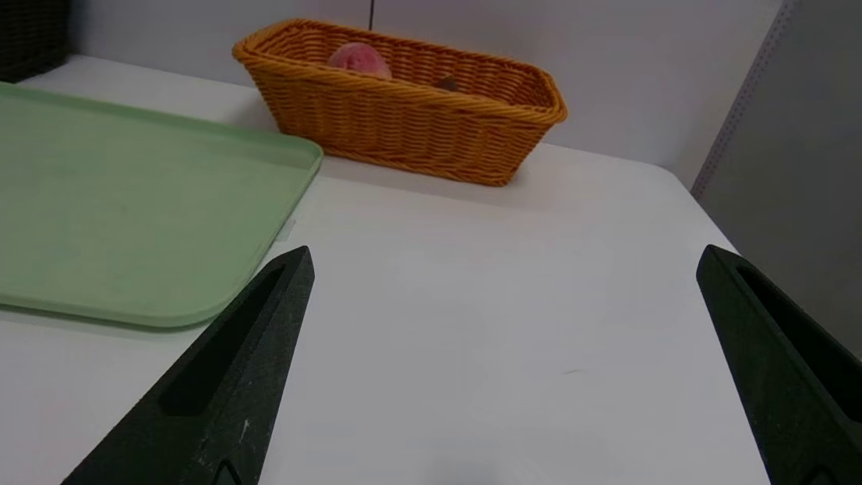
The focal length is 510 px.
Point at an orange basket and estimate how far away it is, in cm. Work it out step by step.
Position in the image: (461, 135)
Edges: (249, 73), (545, 132)
Size in pixels = sqrt((545 - 249)^2 + (132 - 73)^2) = 302 px
Actual size: about 25.2 cm
Depth = focal length * actual size / size in pixels = 510 * 25.2 / 302 = 42.6 cm
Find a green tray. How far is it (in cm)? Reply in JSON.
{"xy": [125, 201], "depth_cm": 34.3}
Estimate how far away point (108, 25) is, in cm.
56.6
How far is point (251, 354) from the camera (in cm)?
8.4
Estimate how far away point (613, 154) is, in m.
0.64
